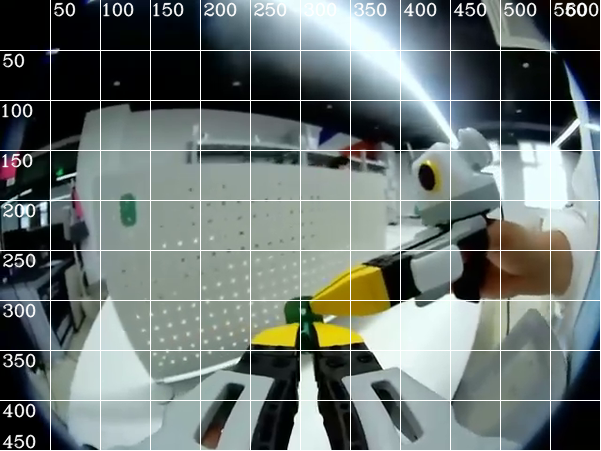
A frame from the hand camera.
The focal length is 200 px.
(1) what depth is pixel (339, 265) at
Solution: 19.0 in
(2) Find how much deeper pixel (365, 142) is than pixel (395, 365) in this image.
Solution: 163.3 in
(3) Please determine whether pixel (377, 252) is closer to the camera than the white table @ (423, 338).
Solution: No
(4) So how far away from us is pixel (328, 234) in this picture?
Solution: 17.6 in
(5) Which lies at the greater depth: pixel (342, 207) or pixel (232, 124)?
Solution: Pixel (232, 124)
